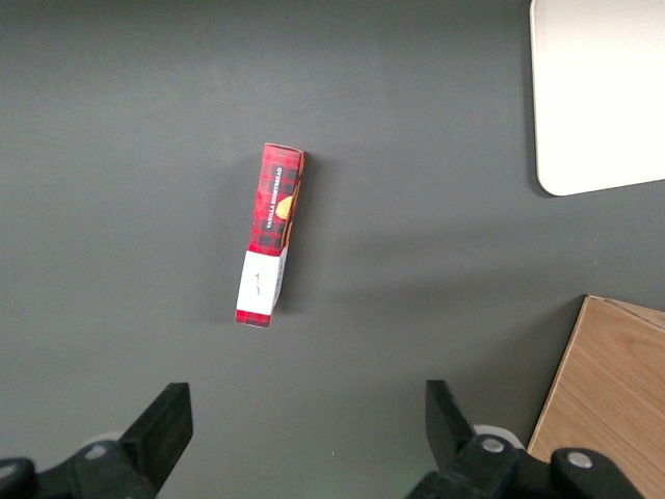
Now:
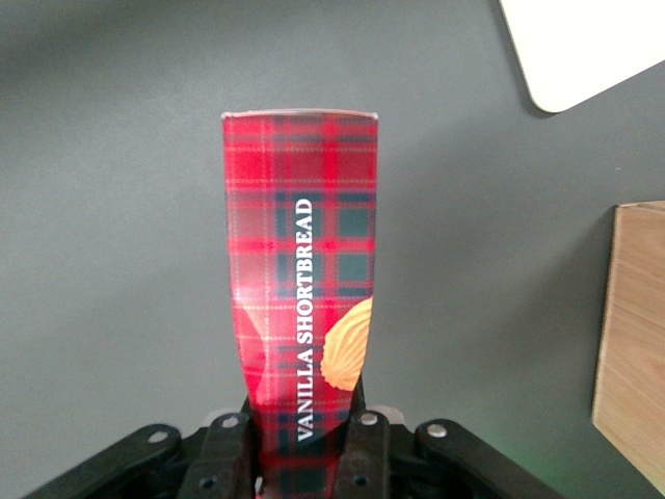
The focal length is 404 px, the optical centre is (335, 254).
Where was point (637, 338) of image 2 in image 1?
[571, 420]
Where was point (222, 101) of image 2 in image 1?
[267, 91]
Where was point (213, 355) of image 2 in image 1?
[181, 317]
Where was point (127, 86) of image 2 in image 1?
[187, 51]
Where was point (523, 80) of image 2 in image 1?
[534, 158]
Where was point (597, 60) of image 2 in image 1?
[602, 162]
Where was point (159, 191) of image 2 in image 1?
[183, 152]
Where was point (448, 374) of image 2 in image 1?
[392, 404]
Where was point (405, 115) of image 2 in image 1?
[424, 156]
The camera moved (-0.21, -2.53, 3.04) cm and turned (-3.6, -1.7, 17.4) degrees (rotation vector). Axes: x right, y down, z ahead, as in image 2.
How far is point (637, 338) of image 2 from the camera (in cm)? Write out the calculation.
Same point in image 1: (571, 420)
Lens distortion: small
Without the rotation = (571, 420) rotated by (3.6, 1.7, -17.4) degrees = (618, 315)
Shift in y = 315 - 338 = -23 px
Pixels from centre = 315 - 254 = 61 px
Depth = (focal length * move down - pixels from centre * move ahead) / shift = (404 * (-2.53) - 61 * 3.04) / (-23) = (-1022.12 - 185.44) / (-23) = -1207.56 / (-23) = 52.5 cm
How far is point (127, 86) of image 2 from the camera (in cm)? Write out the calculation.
Same point in image 1: (187, 51)
Lens distortion: small
Without the rotation = (187, 51) rotated by (3.6, 1.7, -17.4) degrees = (138, 75)
Shift in x = 138 - 127 = 11 px
Pixels from centre = 138 - 335 = -197 px
Depth = (focal length * move right - pixels from centre * move ahead) / shift = (404 * (-0.21) - (-197) * 3.04) / 11 = (-84.84 - (-598.88)) / 11 = 514.04 / 11 = 46.7 cm
